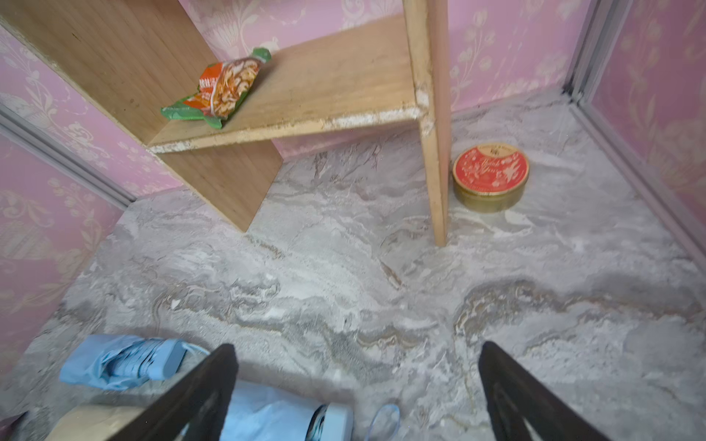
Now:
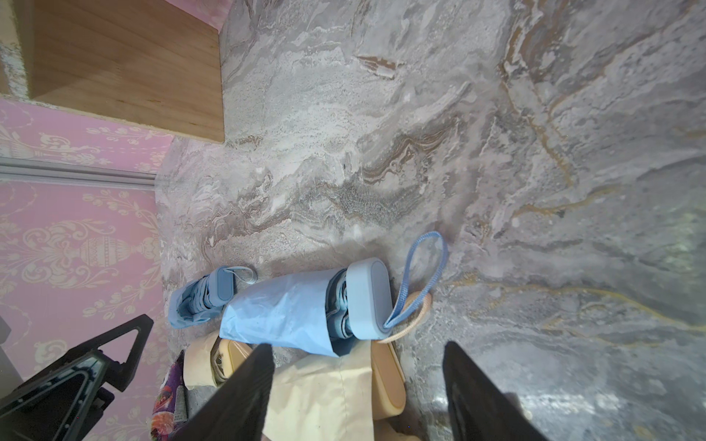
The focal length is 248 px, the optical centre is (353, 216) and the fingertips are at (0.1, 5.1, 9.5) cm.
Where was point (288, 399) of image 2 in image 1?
out of view
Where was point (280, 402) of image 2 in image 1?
out of view
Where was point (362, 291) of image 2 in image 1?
[337, 433]
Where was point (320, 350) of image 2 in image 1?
out of view
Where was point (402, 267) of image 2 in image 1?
[364, 423]
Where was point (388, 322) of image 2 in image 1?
out of view
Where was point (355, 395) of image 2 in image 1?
out of view
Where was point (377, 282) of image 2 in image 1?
[347, 428]
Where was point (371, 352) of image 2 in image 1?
out of view
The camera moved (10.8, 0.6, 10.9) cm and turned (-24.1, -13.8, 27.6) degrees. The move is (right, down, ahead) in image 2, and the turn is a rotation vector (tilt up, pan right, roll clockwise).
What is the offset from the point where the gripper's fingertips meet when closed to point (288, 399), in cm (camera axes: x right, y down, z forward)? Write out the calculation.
Match in image 1: out of view, so can't triangulate
Depth ≈ 21.6 cm
Right of the camera ≈ -5.7 cm
Down from the camera ≈ 14.9 cm
From the fingertips = (right, down, depth) − fingertips = (-5.7, 14.9, 21.6) − (0.1, 5.1, 9.5) = (-5.8, 9.8, 12.1) cm
If I closed now, would that point be between the fingertips? no
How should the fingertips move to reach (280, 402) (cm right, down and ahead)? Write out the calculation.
Match in image 1: out of view, so can't triangulate
Depth ≈ 22.2 cm
Right of the camera ≈ -6.5 cm
Down from the camera ≈ 15.6 cm
From the fingertips = (right, down, depth) − fingertips = (-6.5, 15.6, 22.2) − (0.1, 5.1, 9.5) = (-6.6, 10.5, 12.7) cm
If I closed now, would that point be between the fingertips? no
